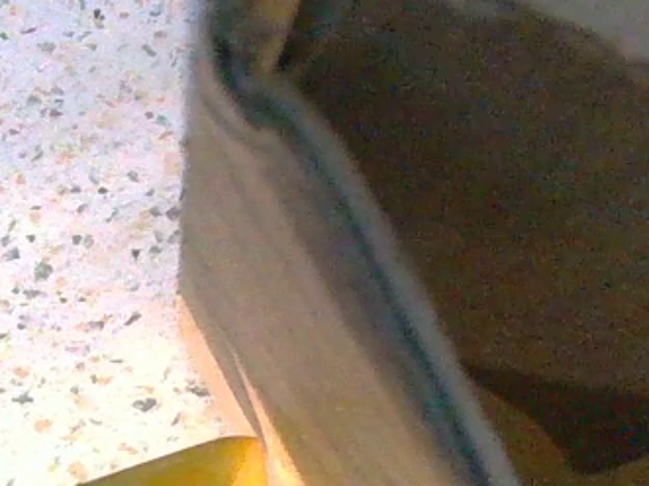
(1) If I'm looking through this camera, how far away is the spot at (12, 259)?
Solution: about 0.164 metres
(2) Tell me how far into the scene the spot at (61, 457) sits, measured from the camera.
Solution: about 0.158 metres
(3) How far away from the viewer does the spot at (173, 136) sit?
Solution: about 0.175 metres
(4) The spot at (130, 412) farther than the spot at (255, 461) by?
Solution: about 0.069 metres
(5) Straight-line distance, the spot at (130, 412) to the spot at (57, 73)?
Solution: about 0.076 metres
